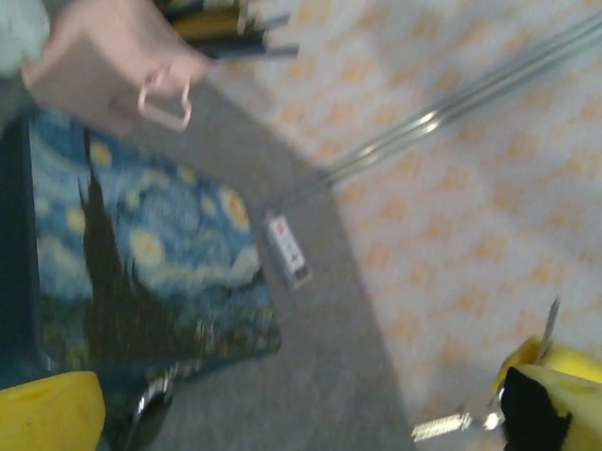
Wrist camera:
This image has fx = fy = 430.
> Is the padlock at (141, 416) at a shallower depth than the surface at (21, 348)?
no
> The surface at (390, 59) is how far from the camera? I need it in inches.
I'd say 27.0 in.
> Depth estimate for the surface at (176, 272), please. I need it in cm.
Its depth is about 23.5 cm.
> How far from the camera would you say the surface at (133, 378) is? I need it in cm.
Its depth is about 21.3 cm.
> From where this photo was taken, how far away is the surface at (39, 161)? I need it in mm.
Roughly 189 mm from the viewpoint.
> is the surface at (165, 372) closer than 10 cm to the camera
no
